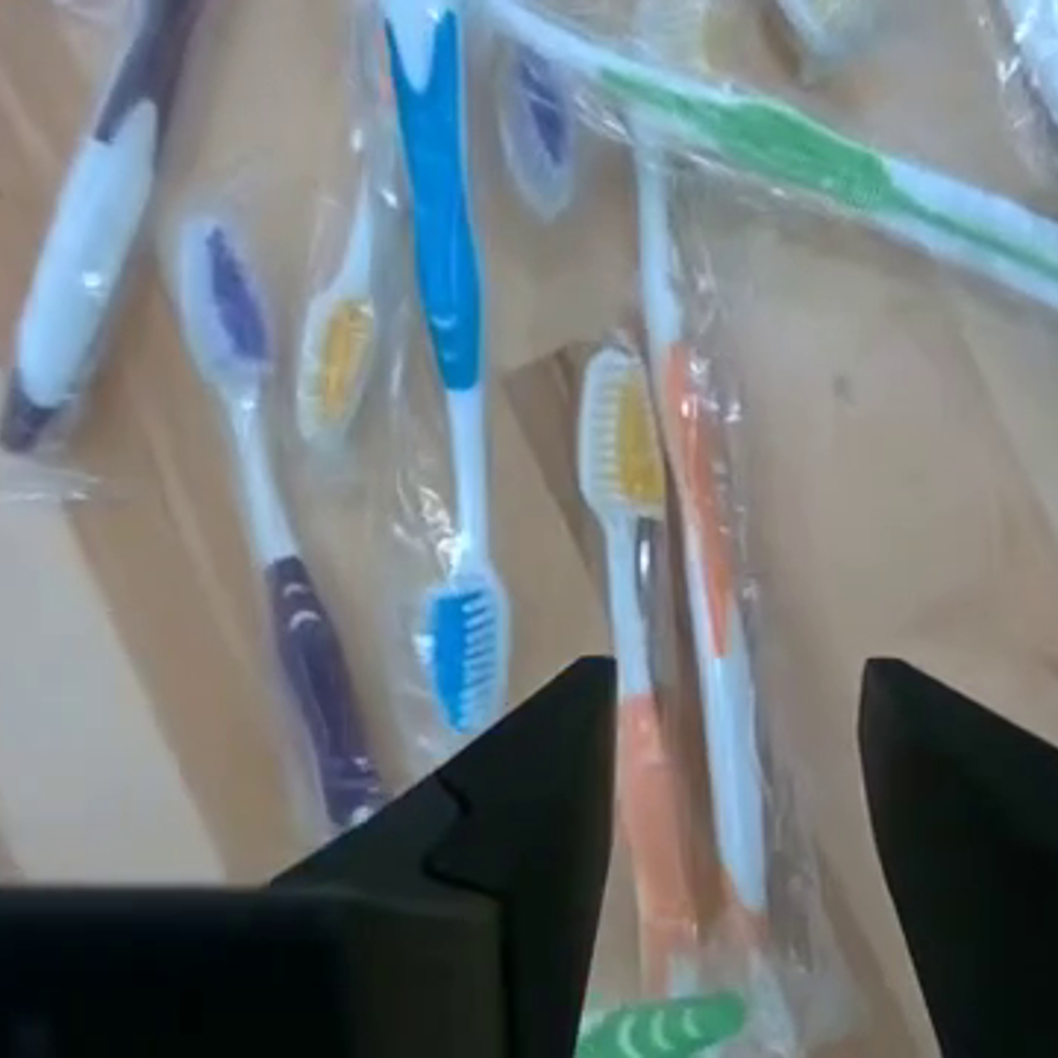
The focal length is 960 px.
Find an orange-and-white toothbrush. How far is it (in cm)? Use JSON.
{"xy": [621, 451], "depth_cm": 18.3}
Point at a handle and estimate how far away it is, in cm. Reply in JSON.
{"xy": [301, 618], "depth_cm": 18.3}
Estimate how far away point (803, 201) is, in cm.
17.8
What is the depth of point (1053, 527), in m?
0.188
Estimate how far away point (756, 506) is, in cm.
18.7
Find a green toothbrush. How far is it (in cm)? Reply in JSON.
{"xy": [938, 216], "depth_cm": 17.7}
